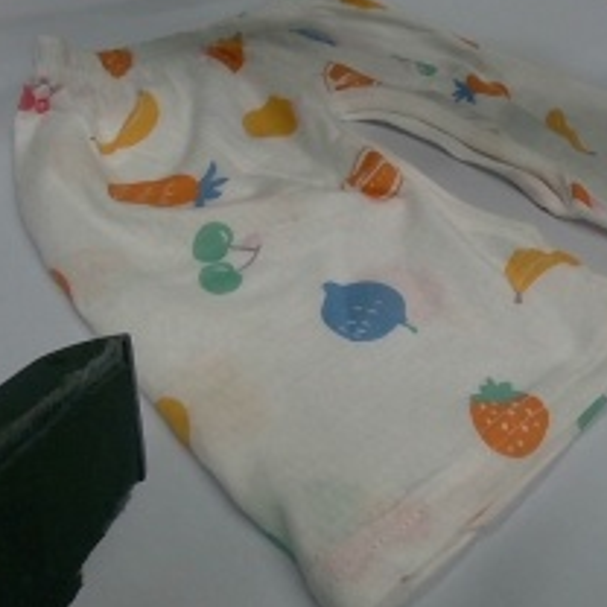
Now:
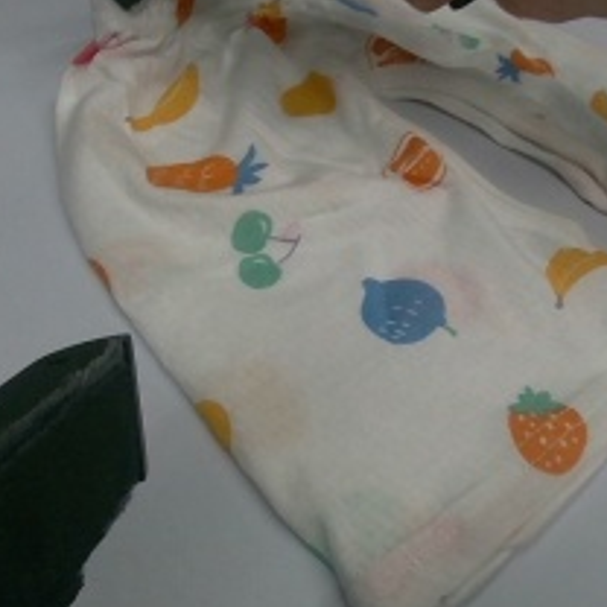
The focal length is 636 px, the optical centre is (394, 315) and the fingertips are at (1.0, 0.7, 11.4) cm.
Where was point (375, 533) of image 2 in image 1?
[336, 518]
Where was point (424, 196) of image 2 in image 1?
[382, 206]
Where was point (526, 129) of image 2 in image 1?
[482, 144]
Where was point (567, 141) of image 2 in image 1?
[522, 153]
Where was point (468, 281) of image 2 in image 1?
[427, 282]
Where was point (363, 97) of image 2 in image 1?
[322, 118]
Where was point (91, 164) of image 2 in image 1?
[53, 182]
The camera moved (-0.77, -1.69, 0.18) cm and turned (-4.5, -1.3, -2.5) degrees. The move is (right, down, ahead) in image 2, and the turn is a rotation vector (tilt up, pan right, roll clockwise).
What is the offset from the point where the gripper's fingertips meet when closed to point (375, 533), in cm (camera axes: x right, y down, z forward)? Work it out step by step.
Match in image 1: (336, 518)
Lens distortion: small
With the camera's turn undone = (336, 518) rotated by (4.5, 1.3, 2.5) degrees = (344, 462)
Parallax in y = 462 - 533 = -71 px
Pixels from centre = 462 - 315 = 147 px
Depth = (focal length * move down - pixels from centre * move ahead) / parallax = (636 * (-1.69) - 147 * 0.18) / (-71) = (-1074.84 - 26.46) / (-71) = -1101.3 / (-71) = 15.5 cm
Right of the camera = (x - centre x) * depth / focal length = (375 - 394) * 15.5 / 636 = -0.5 cm
Down from the camera = (y - centre y) * depth / focal length = (533 - 315) * 15.5 / 636 = 5.3 cm
From the fingertips = (right, down, depth) - fingertips = (-0.5, 5.3, 15.5) - (1.0, 0.7, 11.4) = (-1.5, 4.6, 4.1) cm
Between the fingers? no
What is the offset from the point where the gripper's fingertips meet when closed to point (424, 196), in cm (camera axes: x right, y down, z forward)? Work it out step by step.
Match in image 1: (382, 206)
Lens distortion: small
With the camera's turn undone = (382, 206) rotated by (4.5, 1.3, 2.5) degrees = (402, 154)
Parallax in y = 154 - 196 = -42 px
Pixels from centre = 154 - 315 = -161 px
Depth = (focal length * move down - pixels from centre * move ahead) / parallax = (636 * (-1.69) - (-161) * 0.18) / (-42) = (-1074.84 - (-28.98)) / (-42) = -1045.86 / (-42) = 24.9 cm
Right of the camera = (x - centre x) * depth / focal length = (424 - 394) * 24.9 / 636 = 1.2 cm
Down from the camera = (y - centre y) * depth / focal length = (196 - 315) * 24.9 / 636 = -4.7 cm
From the fingertips = (right, down, depth) - fingertips = (1.2, -4.7, 24.9) - (1.0, 0.7, 11.4) = (0.2, -5.4, 13.5) cm
Between the fingers? no
